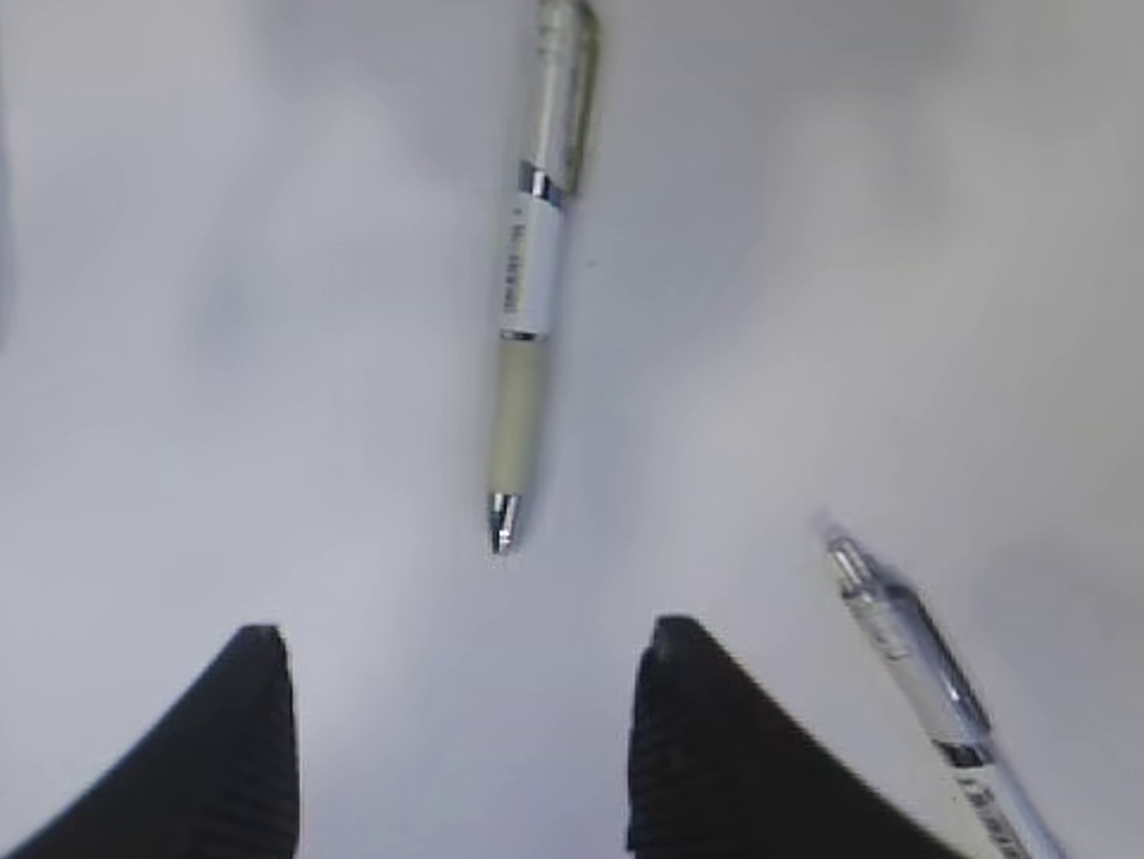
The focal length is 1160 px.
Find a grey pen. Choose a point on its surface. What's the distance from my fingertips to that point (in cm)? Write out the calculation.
Where the fingertips would meet: pixel (455, 653), depth ≈ 12.1 cm
Grey pen: pixel (881, 603), depth ≈ 28.5 cm
Ahead = object depth - fingertip depth = 28.5 - 12.1 = 16.4 cm
Right of the fingertips ≈ 10.2 cm
Down from the fingertips ≈ 2.2 cm
Straight-line distance = sqrt(ahead^2 + right^2 + down^2) = sqrt(16.4^2 + 10.2^2 + 2.2^2) = 19.4 cm
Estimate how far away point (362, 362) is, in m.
0.296
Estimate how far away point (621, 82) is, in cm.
28.7
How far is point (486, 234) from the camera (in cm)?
29.1
